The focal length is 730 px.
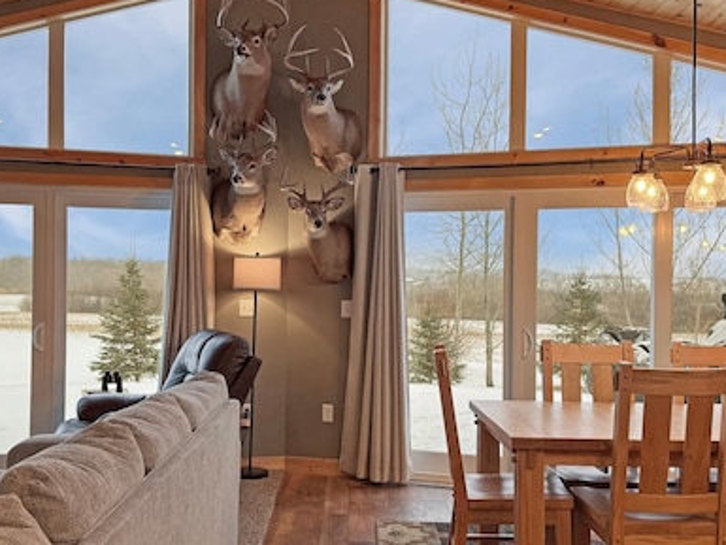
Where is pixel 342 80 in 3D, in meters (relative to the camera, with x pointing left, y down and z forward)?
(0.15, -1.32, 5.10)

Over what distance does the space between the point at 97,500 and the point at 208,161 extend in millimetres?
3896

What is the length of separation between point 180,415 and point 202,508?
12.5 inches

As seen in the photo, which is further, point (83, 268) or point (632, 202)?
point (83, 268)

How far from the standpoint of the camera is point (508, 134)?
5.06 meters

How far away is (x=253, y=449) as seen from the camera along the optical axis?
5.11m

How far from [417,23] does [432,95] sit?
20.9 inches

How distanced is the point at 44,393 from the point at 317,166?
2468mm

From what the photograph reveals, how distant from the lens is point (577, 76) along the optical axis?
5041mm

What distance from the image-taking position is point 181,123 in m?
5.18

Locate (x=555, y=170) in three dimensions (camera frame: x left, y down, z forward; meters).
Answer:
(-1.26, -0.66, 4.95)

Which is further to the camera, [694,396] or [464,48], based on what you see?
[464,48]

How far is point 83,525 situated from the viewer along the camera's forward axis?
4.57ft

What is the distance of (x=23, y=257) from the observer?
4908mm

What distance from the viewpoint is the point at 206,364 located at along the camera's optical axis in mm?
3834

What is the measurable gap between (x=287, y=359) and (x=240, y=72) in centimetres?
198

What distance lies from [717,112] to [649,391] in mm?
2979

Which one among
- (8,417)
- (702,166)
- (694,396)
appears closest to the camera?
(694,396)

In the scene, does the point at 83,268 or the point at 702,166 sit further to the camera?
the point at 83,268

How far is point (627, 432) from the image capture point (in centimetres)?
269

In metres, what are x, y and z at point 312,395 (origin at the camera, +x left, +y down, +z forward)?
(0.37, 0.88, 5.16)

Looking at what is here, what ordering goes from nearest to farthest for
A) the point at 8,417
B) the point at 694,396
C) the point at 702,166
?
the point at 694,396 → the point at 702,166 → the point at 8,417

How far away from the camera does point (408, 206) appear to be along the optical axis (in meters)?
5.12
